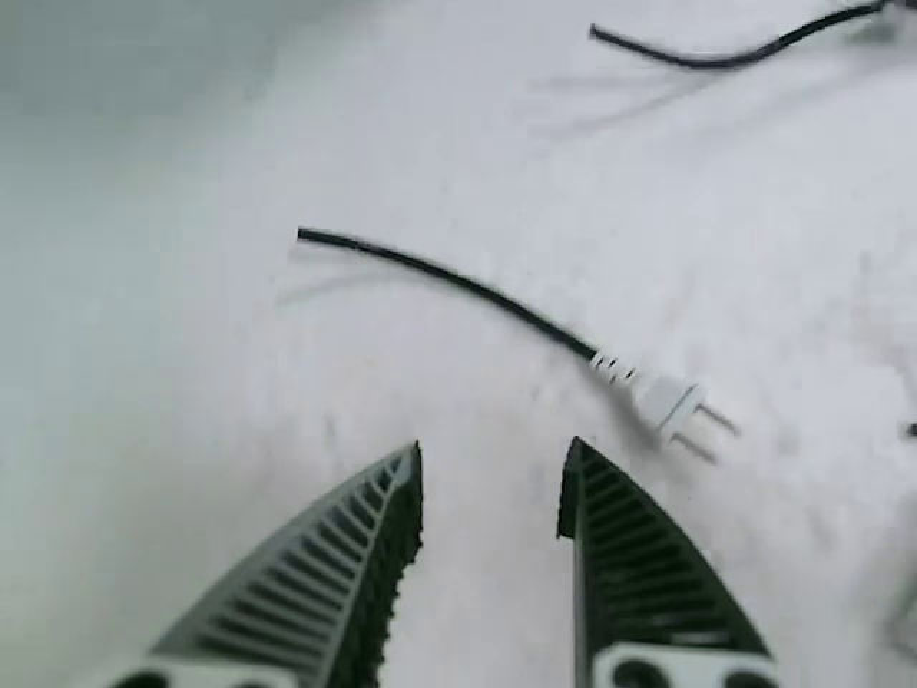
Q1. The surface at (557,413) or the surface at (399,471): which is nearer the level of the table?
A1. It's the surface at (557,413).

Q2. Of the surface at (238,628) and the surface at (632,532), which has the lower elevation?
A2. The surface at (632,532) is lower.

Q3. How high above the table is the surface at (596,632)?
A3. It's 4.9 inches up.

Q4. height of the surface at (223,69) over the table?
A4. It's 0.0 inches up.

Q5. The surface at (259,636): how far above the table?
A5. It's 5.3 inches up.

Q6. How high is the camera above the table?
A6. It's 8.5 inches up.

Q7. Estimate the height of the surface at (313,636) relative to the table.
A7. Its height is 5.2 inches.

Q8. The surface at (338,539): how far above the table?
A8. It's 4.7 inches up.

